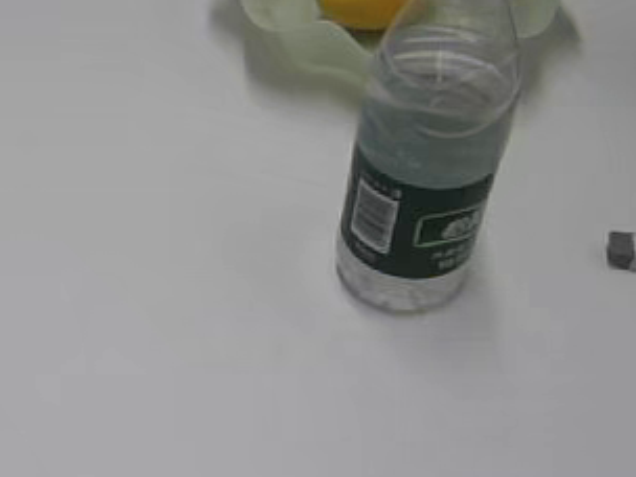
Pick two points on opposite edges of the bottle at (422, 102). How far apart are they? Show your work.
Actual size ≈ 5.5 cm
Endpoints: (366, 88), (508, 124)
Size in pixels = √((508 − 366)² + (124 − 88)²) = 146 px
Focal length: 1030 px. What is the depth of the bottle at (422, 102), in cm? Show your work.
Distance = focal length × actual size ÷ size in pixels = 1030 × 5.5 ÷ 146 = 38.8 cm
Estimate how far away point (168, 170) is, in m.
0.518
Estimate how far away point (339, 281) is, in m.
0.468
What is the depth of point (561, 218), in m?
0.496
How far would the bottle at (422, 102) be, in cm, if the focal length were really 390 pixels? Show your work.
Distance = focal length × actual size ÷ size in pixels = 390 × 5.5 ÷ 146 = 14.7 cm
